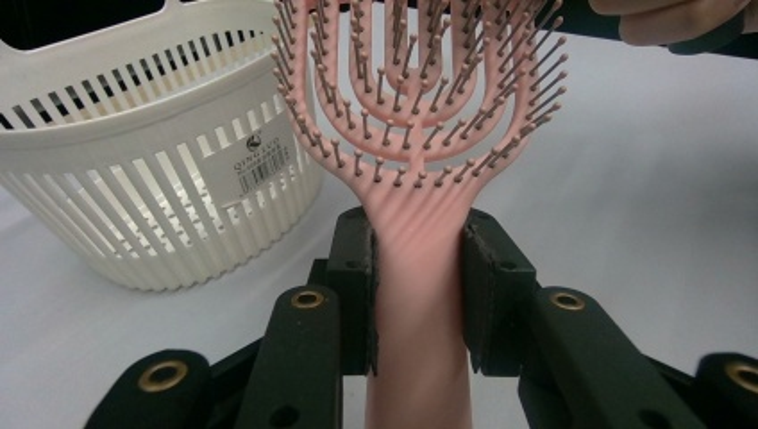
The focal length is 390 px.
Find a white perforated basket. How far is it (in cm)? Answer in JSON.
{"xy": [154, 163], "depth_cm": 15.0}
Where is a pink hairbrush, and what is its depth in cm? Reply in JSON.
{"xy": [401, 145], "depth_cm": 8.5}
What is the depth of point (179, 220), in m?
0.173
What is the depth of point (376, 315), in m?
0.091
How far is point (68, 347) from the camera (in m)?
0.185
